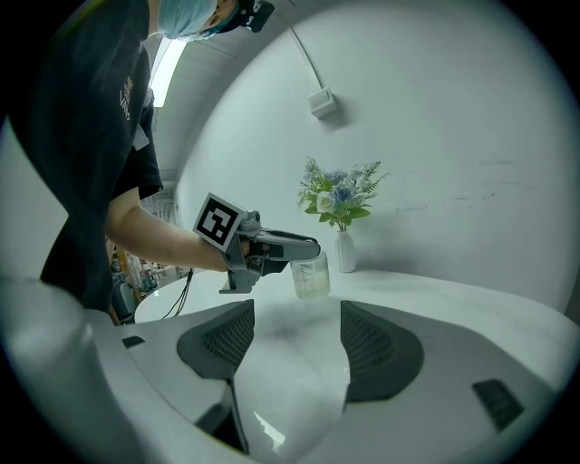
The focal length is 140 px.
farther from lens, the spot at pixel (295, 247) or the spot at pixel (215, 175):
the spot at pixel (215, 175)
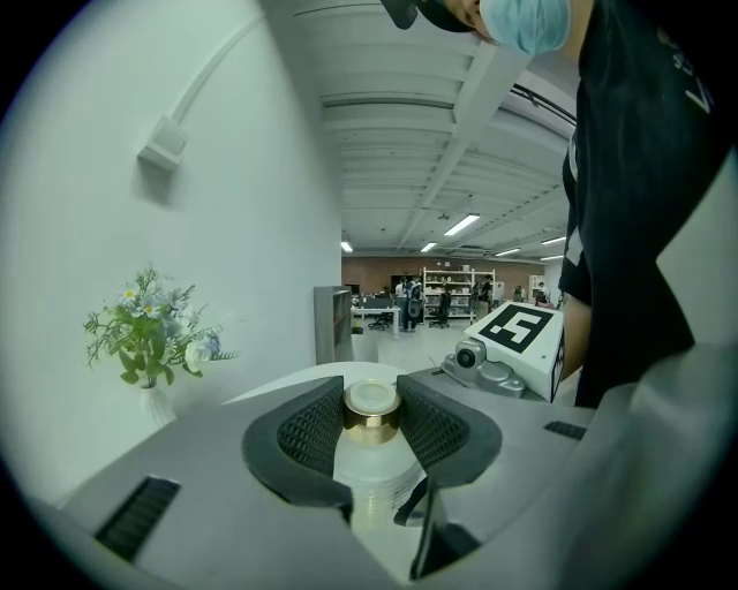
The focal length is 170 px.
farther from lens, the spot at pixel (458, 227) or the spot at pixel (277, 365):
the spot at pixel (458, 227)
